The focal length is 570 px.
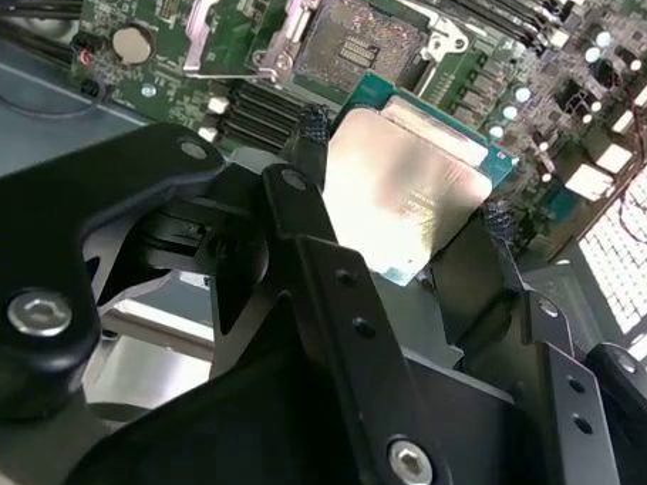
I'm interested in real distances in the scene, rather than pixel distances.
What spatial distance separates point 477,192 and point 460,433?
8.1cm

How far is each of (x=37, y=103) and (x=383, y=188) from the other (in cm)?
24.1

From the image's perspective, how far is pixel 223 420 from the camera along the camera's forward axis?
0.07 meters

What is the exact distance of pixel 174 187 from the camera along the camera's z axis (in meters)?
0.10

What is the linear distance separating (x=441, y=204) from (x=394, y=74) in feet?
0.60

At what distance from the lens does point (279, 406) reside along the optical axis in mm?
70

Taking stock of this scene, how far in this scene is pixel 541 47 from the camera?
0.931 feet

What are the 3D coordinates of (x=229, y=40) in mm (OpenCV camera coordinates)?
(-51, -110, 307)

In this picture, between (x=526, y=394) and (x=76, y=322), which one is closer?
(x=76, y=322)

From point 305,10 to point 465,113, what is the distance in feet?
0.35

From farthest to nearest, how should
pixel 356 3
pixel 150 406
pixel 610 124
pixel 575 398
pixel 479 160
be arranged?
pixel 150 406 > pixel 610 124 > pixel 356 3 > pixel 479 160 > pixel 575 398

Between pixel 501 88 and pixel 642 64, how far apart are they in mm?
77

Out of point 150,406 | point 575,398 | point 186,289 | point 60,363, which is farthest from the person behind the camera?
point 150,406

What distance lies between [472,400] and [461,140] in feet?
0.25

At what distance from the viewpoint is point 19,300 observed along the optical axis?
65mm

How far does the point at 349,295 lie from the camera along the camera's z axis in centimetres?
8.2

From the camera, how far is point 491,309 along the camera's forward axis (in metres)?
0.12

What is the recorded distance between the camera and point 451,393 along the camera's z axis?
0.08 m

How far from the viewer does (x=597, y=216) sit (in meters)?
0.32

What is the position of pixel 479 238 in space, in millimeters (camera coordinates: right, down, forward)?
(40, -1, 143)

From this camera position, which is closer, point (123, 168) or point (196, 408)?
point (196, 408)

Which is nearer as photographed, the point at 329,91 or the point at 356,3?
the point at 356,3

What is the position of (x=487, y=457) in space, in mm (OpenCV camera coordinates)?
(22, 29, 76)
